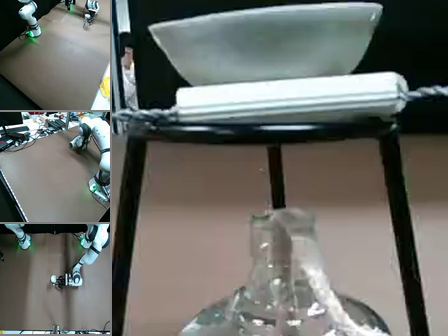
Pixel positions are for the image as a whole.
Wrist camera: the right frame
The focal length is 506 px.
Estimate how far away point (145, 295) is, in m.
0.33
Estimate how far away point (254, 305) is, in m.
0.16
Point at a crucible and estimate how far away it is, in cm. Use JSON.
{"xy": [264, 39], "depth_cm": 11.7}
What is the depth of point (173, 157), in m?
0.93
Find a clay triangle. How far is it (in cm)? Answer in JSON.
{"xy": [286, 95], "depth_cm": 11.7}
